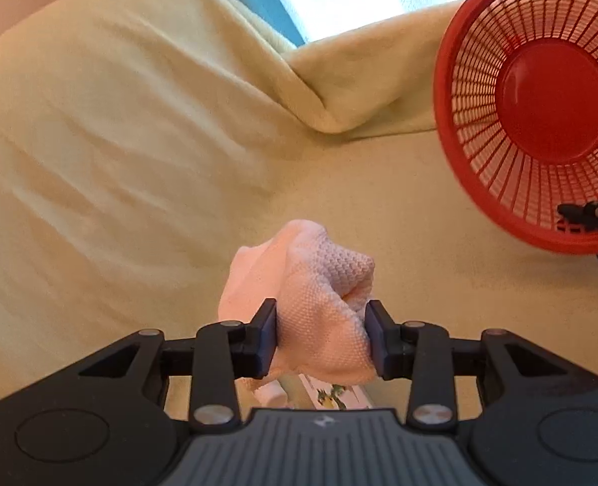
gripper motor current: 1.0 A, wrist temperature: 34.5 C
> How far does the spot at (450, 185) lie from the point of view of this shot? In cm, please. Digits only.
39.7
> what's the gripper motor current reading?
1.0 A
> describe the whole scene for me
A black gripper reaches in from the bottom of the view with a crumpled, textured pink cloth between its fingers. Below it is a surface covered in rumpled yellow fabric, with a few small items partly hidden near the gripper. A round red plastic basket with a dark object in it sits at the upper right.
> Which one is less deep in the scene, the spot at (146, 381) or the spot at (367, 269)?
spot at (146, 381)
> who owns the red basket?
Can't tell from the photo who the basket belongs to.
> Which of these two is further from the camera: the spot at (225, 235), the yellow-sheeted bed at (83, 149)?
spot at (225, 235)
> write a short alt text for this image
A black two-finger gripper with a crumpled pink cloth between its jaws, above a yellow fabric surface with a red plastic basket nearby.
